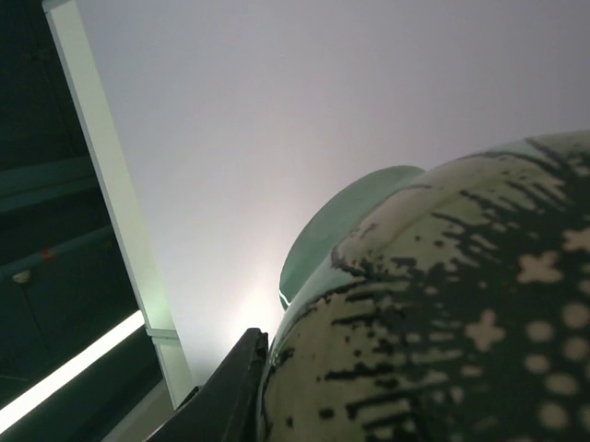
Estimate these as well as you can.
Question: Give me the depth of pixel (x=390, y=388).
Answer: 5.9 cm

Question: Depth of pixel (x=276, y=276) from the viewer?
Answer: 73.0 cm

Question: Which has the larger depth value, pixel (x=415, y=20) or pixel (x=100, y=217)?
Answer: Pixel (x=100, y=217)

Question: Report the depth value at pixel (x=572, y=110).
Answer: 46.6 cm

Question: the depth at pixel (x=584, y=87)?
Answer: 45.3 cm

